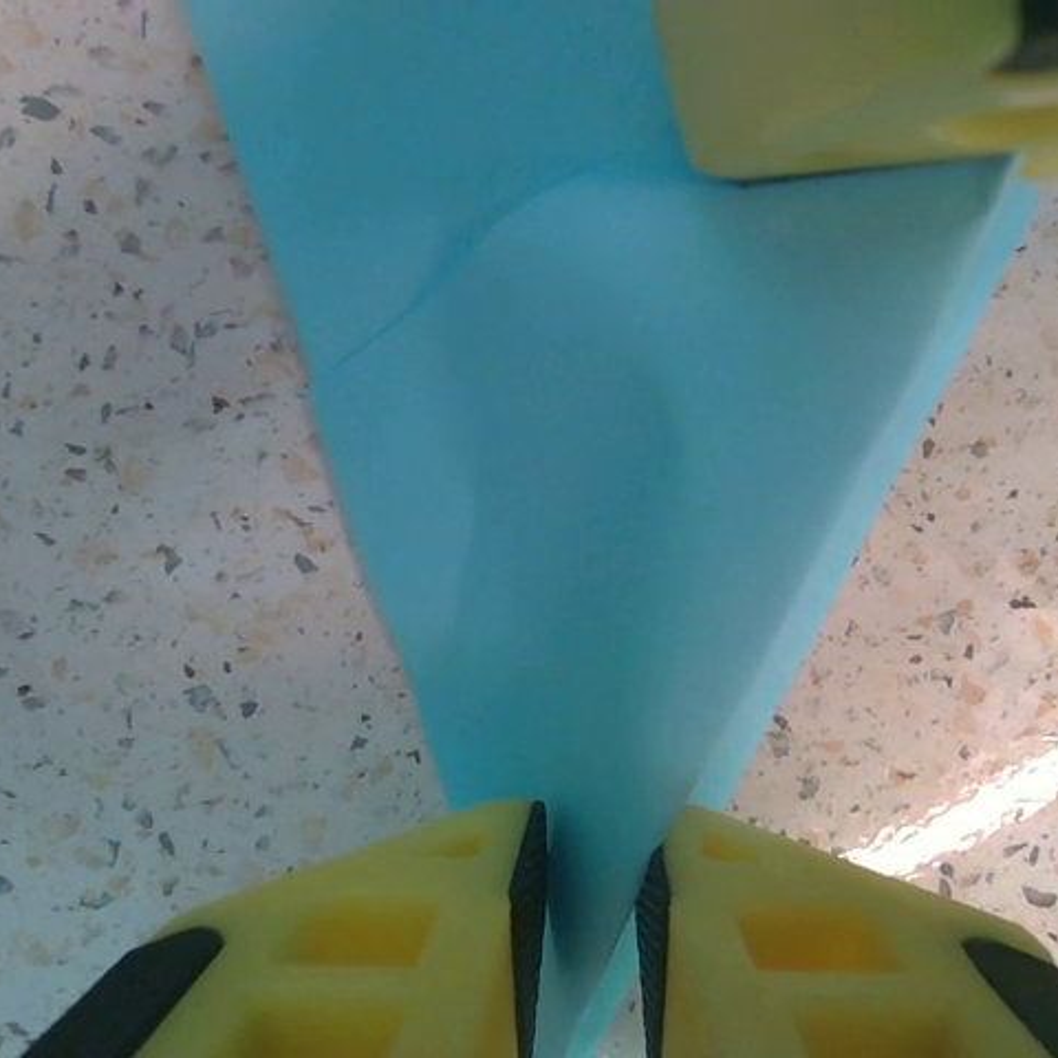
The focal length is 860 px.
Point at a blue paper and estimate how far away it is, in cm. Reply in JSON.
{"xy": [627, 391], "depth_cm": 10.0}
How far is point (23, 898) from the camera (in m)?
0.105
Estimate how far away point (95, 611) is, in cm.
10.7
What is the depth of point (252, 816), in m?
0.105
